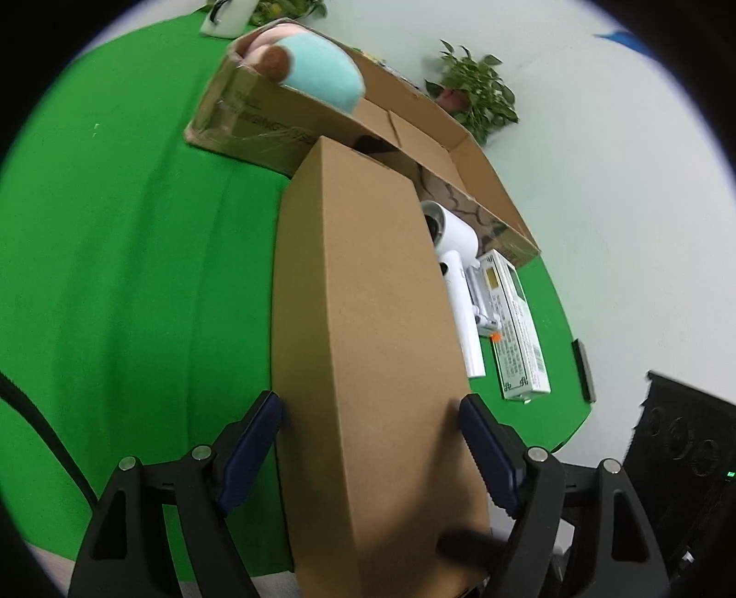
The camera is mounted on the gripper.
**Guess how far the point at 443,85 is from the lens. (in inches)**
33.8 in.

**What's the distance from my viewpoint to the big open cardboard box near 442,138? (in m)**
0.488 m.

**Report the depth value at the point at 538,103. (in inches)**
29.6 in.

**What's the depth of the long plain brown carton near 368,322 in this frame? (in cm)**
11.2 cm.

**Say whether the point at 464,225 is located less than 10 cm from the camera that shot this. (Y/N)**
N.

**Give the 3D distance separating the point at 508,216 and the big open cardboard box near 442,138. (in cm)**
24.3 cm.

